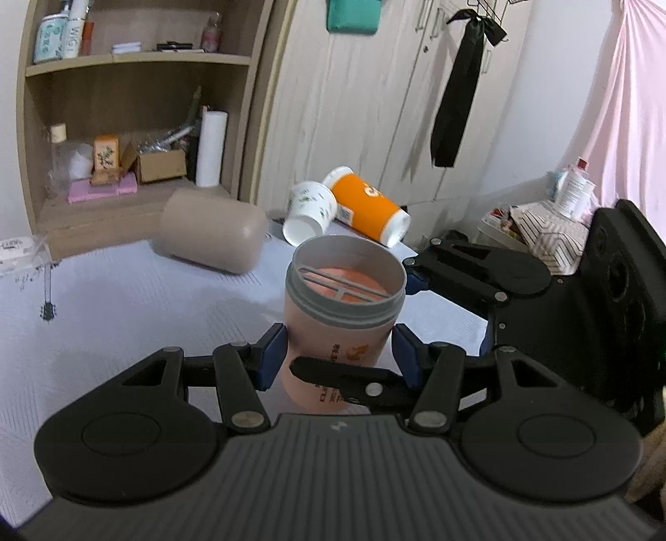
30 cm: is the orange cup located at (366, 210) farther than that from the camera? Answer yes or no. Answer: yes
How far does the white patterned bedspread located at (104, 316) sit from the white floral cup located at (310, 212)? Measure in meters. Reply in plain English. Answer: The distance separating the white floral cup located at (310, 212) and the white patterned bedspread located at (104, 316) is roughly 0.270 m.
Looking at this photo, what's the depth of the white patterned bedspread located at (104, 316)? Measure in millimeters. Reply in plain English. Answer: The white patterned bedspread located at (104, 316) appears at a camera distance of 226 mm.
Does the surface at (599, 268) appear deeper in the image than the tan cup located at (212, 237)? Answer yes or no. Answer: no
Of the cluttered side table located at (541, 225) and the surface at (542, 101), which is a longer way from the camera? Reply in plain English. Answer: Ranking the cluttered side table located at (541, 225) and the surface at (542, 101) by depth, the farther comes out as the surface at (542, 101).
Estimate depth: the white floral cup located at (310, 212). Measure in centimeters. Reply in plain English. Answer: From the viewpoint of this photo, the white floral cup located at (310, 212) is 39.0 cm away.
